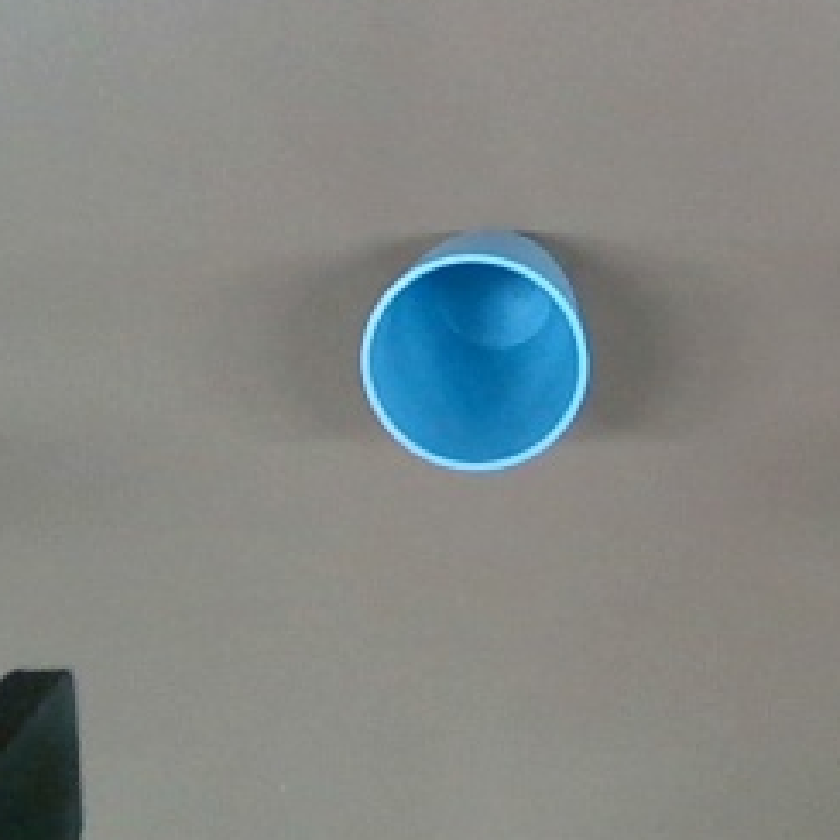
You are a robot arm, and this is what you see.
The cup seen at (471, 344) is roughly 0.088 m across.
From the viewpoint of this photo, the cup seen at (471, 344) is 0.556 m away.
